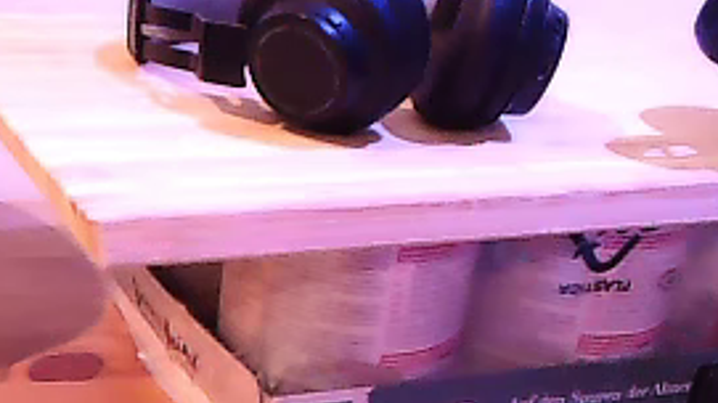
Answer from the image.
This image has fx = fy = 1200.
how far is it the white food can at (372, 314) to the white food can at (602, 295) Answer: approximately 104 mm
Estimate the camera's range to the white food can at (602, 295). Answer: approximately 486 mm
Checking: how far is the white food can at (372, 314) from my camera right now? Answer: approximately 451 mm
